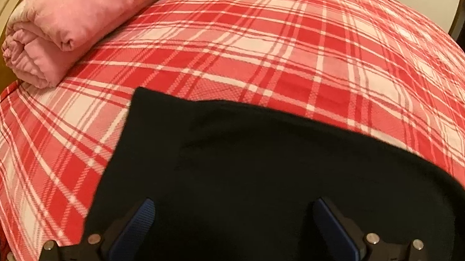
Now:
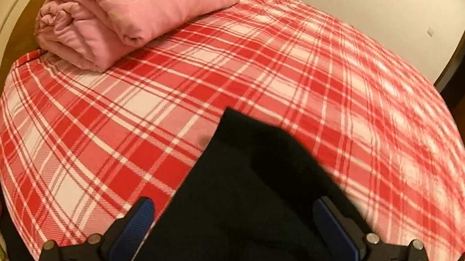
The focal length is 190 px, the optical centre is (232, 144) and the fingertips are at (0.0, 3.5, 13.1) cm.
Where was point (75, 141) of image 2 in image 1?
[30, 166]
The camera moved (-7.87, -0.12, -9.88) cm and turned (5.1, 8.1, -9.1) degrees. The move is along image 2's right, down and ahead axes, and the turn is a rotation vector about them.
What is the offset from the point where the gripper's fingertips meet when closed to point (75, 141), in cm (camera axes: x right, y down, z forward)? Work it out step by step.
Same point in image 1: (30, 166)
Lens distortion: too large to triangulate
Depth by eye ~ 20.5 cm
Right of the camera ~ -22.8 cm
Down from the camera ~ -0.4 cm
Offset = (right, down, depth) - fingertips = (-22.8, -0.4, 20.5) - (0.0, 3.5, 13.1) = (-22.8, -3.9, 7.4) cm
Would closing now pinch that exact spot? no
